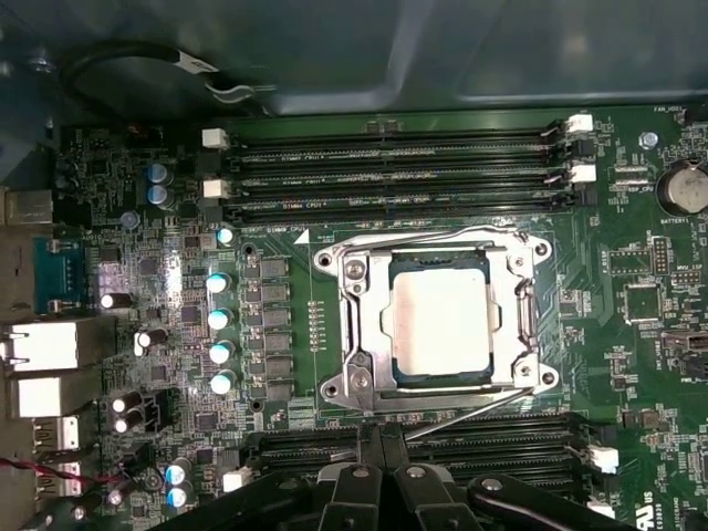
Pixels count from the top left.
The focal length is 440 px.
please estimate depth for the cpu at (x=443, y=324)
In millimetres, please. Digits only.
183

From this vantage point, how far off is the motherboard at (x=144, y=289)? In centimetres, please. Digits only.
18.7

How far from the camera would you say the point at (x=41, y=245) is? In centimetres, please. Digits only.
17.6

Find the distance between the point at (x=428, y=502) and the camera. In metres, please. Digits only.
0.094

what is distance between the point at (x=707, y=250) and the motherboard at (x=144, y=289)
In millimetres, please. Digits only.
250

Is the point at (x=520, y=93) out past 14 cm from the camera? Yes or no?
Yes

